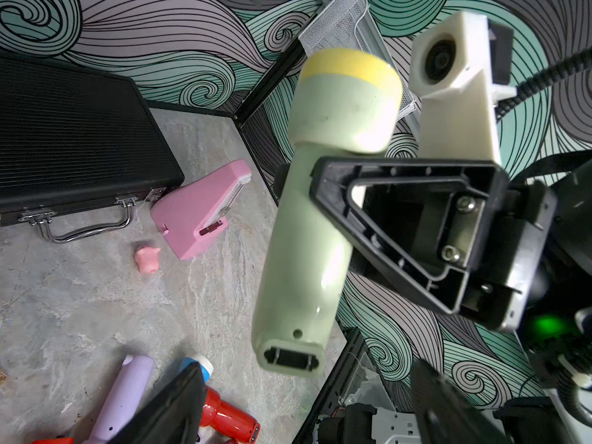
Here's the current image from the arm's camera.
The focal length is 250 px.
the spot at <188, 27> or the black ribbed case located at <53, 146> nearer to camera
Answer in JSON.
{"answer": "black ribbed case located at <53, 146>"}
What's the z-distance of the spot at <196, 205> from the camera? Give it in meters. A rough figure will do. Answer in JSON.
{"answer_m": 0.42}
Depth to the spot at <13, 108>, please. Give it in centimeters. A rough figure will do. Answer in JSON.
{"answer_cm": 34}
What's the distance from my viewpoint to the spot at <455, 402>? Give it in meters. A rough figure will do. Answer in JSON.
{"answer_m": 0.07}
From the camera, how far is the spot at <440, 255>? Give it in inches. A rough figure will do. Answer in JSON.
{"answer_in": 5}
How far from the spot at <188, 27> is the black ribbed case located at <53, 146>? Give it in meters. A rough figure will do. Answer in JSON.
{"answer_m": 0.32}
